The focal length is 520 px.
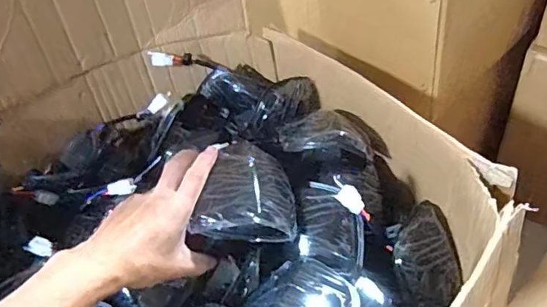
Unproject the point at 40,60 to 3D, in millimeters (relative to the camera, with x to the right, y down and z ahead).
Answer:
(-309, -124, 697)

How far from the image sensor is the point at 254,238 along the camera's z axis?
51.5 cm

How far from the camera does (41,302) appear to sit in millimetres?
410

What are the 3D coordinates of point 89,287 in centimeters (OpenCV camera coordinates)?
(-14.7, 10.7, 42.3)

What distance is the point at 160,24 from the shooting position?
754 mm

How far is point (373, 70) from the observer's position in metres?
0.764

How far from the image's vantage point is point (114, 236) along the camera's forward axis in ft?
1.529

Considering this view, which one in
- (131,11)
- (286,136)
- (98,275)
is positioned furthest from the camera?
(131,11)

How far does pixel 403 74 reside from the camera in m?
0.726

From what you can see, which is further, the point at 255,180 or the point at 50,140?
the point at 50,140

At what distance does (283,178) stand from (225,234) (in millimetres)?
101

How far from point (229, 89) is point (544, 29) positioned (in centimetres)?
54.5

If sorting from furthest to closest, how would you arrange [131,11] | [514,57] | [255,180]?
[514,57] → [131,11] → [255,180]

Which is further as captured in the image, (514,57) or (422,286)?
(514,57)

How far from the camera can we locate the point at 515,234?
49.3 centimetres

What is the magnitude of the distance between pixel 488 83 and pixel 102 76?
63.8 cm

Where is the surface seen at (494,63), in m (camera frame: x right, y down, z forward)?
(0.379, -0.155, 0.863)

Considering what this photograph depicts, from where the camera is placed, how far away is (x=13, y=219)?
660 mm

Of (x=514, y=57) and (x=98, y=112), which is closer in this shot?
(x=98, y=112)

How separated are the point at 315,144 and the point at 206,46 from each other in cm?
27.2

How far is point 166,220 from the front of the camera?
1.607 ft

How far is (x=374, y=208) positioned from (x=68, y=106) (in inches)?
17.90

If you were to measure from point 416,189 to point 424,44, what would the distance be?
0.636ft
